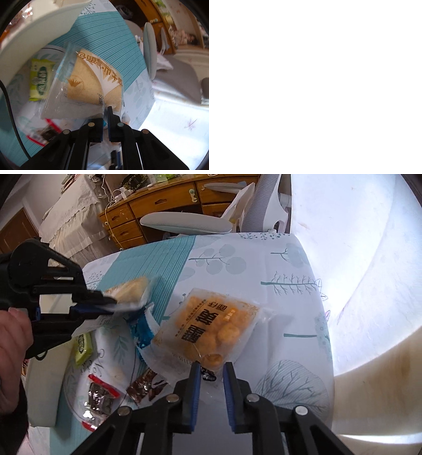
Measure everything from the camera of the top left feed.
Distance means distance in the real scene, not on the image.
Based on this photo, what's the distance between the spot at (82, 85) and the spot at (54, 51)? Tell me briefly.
Looks like 0.083 meters.
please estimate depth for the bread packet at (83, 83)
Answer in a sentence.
I'd say 0.104 meters.
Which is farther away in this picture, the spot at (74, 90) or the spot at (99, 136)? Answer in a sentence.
The spot at (74, 90) is farther.
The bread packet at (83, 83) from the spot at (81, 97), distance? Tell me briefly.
0.018 meters
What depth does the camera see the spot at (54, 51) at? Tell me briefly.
About 0.108 meters.
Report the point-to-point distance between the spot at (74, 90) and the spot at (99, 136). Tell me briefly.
About 0.065 meters.
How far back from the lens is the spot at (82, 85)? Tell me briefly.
Approximately 0.104 meters.
